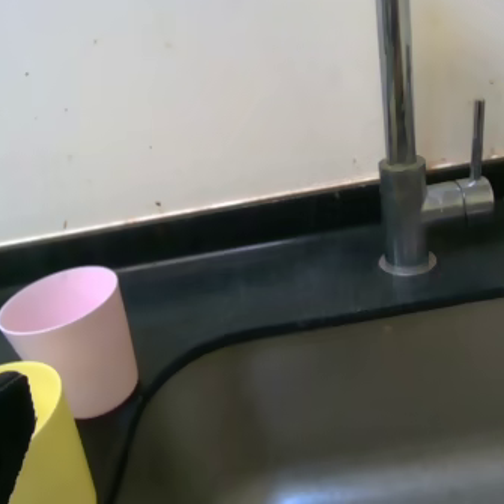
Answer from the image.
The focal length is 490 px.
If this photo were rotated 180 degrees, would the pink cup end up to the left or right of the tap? right
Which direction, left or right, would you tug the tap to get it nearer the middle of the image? left
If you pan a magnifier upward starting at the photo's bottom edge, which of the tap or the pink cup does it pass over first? the pink cup
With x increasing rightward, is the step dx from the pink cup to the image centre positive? yes
